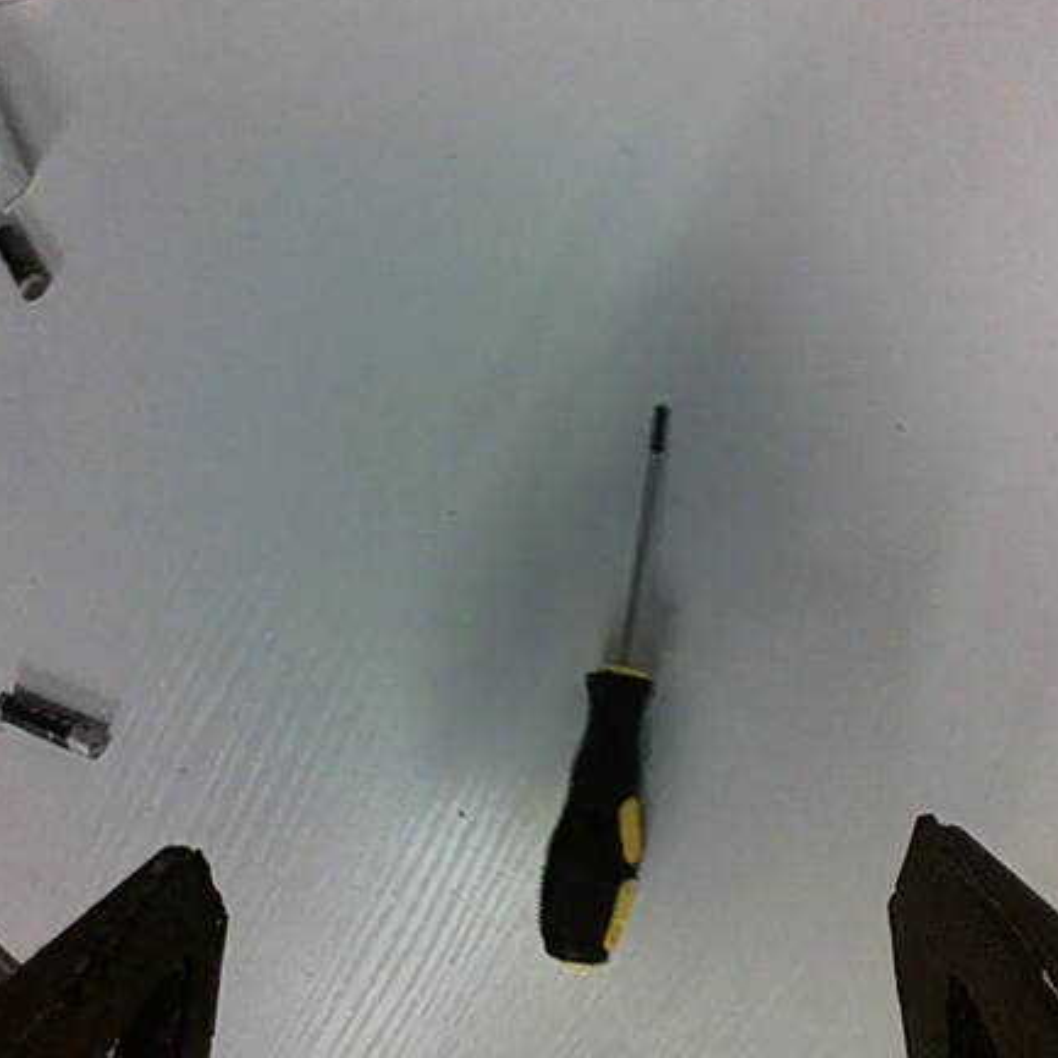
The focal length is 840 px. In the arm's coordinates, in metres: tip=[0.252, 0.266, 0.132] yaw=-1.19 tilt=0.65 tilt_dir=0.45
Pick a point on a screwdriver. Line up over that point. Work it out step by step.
Screwdriver: at (599, 836)
Spot straight below the gripper: (576, 754)
Gap right in the image ≈ 0.006 m
Gap up in the image ≈ -0.021 m
Image right, in the arm's axes = (cos(yaw), sin(yaw)) = (cos(-1.19), sin(-1.19)) = (0.372, -0.928)
Image up, in the arm's axes = (-sin(yaw), cos(yaw)) = (0.928, 0.372)
Move = gap right × image right + gap up × image up = 0.006 × (0.372, -0.928) + (-0.021) × (0.928, 0.372) = (-0.017, -0.013) m
New position = tip + move = (0.252, 0.266) + (-0.017, -0.013) = (0.235, 0.253) m
Distance to move = √((-0.017)² + (-0.013)²) = 0.021 m
Lined up before moving (within 0.02 m)? 0.021 ≥ 0.02, so no
